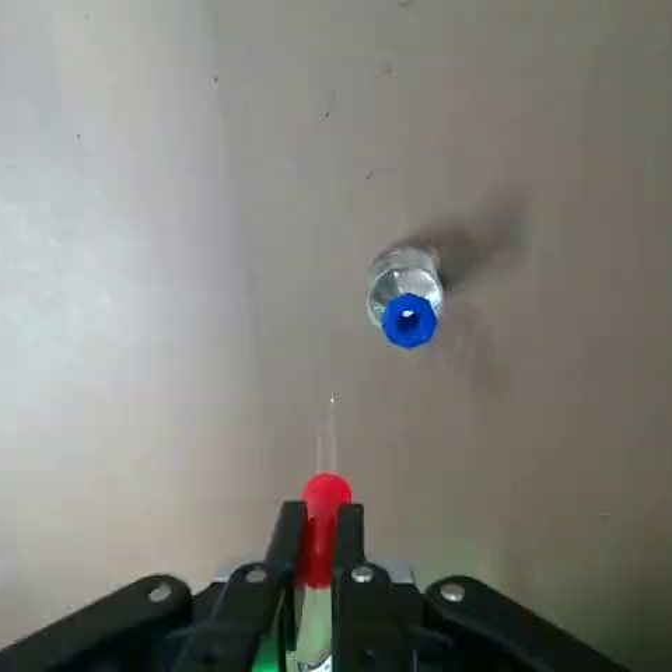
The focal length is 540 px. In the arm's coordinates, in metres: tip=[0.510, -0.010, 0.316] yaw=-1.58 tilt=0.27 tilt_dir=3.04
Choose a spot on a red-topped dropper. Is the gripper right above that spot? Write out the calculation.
Red-topped dropper: pixel (326, 490)
Going straight down, the gripper lands at: (329, 488)
Error right in the image: about 0.000 m
Error up in the image: about 0.004 m
Image right, in the arm's axes = (cos(yaw), sin(yaw)) = (cos(-1.58), sin(-1.58)) = (-0.009, -1.000)
Image up, in the arm's axes = (-sin(yaw), cos(yaw)) = (1.000, -0.009)
Move = error right * image right + error up * image up = 0.000 * (-0.009, -1.000) + 0.004 * (1.000, -0.009) = (0.004, 0.000) m
New position = tip + move = (0.510, -0.010) + (0.004, 0.000) = (0.514, -0.010) m
Distance to move = sqrt(0.004^2 + 0.000^2) = 0.004 m
Lined up (within 0.02 m)? 0.004 < 0.02, so yes
